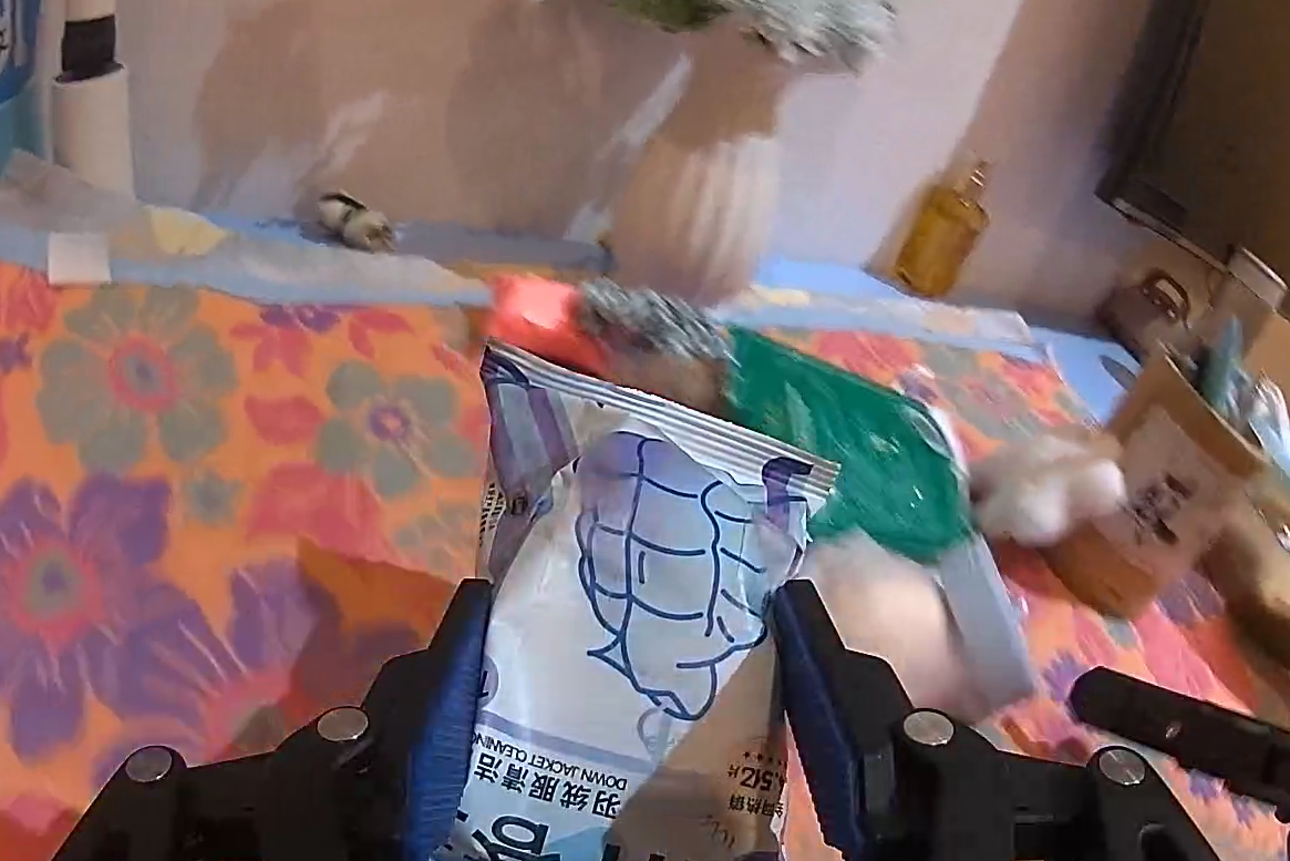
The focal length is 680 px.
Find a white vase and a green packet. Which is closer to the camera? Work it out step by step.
White vase: pixel (697, 207), depth ≈ 33.9 cm
Green packet: pixel (900, 487), depth ≈ 27.6 cm
Comparison: 27.6 < 33.9
Closer: green packet
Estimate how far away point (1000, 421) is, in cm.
40.6
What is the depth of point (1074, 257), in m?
0.629
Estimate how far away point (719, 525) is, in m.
0.125
